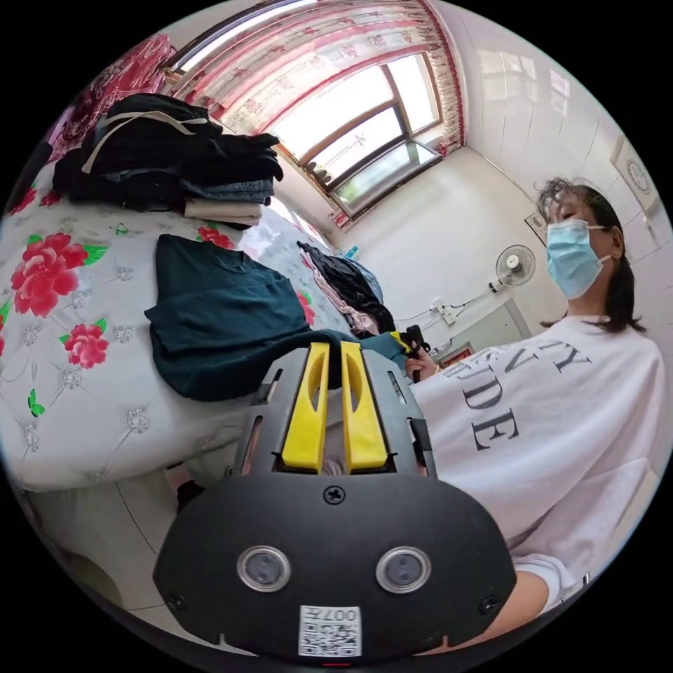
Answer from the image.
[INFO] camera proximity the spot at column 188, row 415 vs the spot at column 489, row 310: spot at column 188, row 415
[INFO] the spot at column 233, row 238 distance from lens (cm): 57
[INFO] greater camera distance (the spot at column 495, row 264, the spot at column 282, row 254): spot at column 495, row 264
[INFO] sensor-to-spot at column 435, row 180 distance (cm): 172
